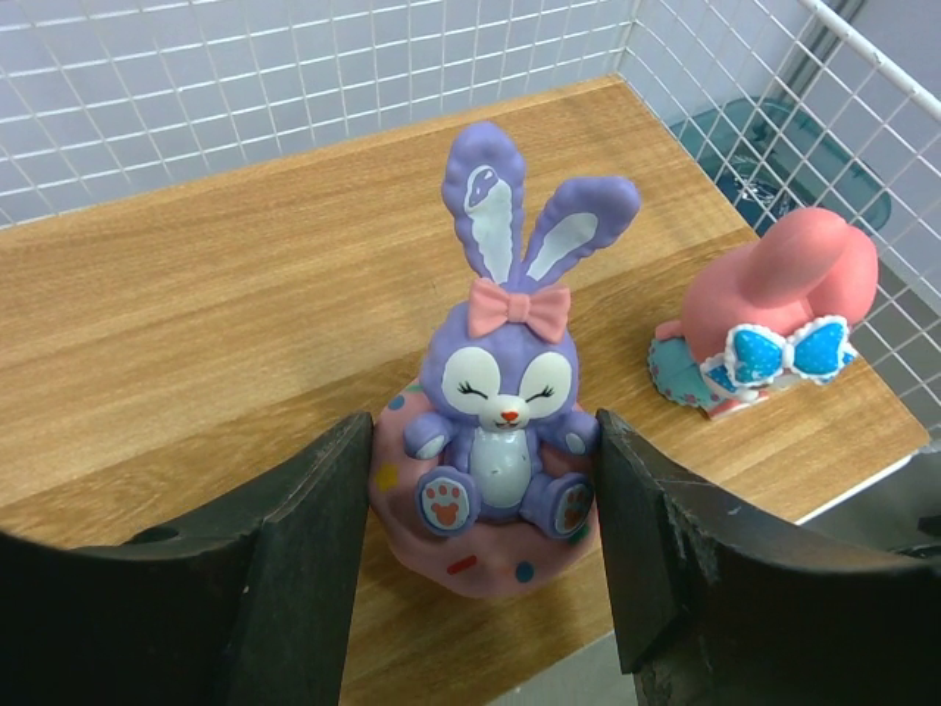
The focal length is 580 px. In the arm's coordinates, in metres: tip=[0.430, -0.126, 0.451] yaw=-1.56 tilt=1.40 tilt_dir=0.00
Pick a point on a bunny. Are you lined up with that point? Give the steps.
Bunny: pixel (497, 378)
Going straight down, the gripper lands at: (481, 427)
Error right in the image: about 0.001 m
Error up in the image: about -0.002 m
Image right, in the arm's axes = (cos(yaw), sin(yaw)) = (cos(-1.56), sin(-1.56)) = (0.011, -1.000)
Image up, in the arm's axes = (-sin(yaw), cos(yaw)) = (1.000, 0.011)
Move = error right * image right + error up * image up = 0.001 * (0.011, -1.000) + (-0.002) * (1.000, 0.011) = (-0.002, -0.001) m
Goal = tip + move = (0.430, -0.126) + (-0.002, -0.001) = (0.428, -0.127) m
Length of the move = sqrt((-0.002)^2 + (-0.001)^2) = 0.002 m
Lined up (within 0.02 m)? 0.002 < 0.02, so yes
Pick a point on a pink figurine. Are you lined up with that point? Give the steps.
Pink figurine: pixel (769, 315)
Going straight down, the gripper lands at: (481, 427)
Error right in the image: about 0.065 m
Error up in the image: about 0.017 m
Image right, in the arm's axes = (cos(yaw), sin(yaw)) = (cos(-1.56), sin(-1.56)) = (0.011, -1.000)
Image up, in the arm's axes = (-sin(yaw), cos(yaw)) = (1.000, 0.011)
Move = error right * image right + error up * image up = 0.065 * (0.011, -1.000) + 0.017 * (1.000, 0.011) = (0.018, -0.065) m
Goal = tip + move = (0.430, -0.126) + (0.018, -0.065) = (0.448, -0.191) m
Length of the move = sqrt(0.018^2 + (-0.065)^2) = 0.067 m
Lined up (within 0.02 m)? 0.067 >= 0.02, so no
